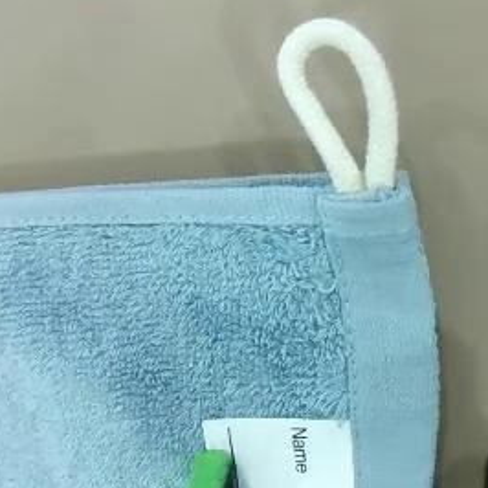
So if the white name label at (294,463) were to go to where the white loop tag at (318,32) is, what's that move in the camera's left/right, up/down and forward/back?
0.6 cm right, 8.8 cm up and 3.1 cm back
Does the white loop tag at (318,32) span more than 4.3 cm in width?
no
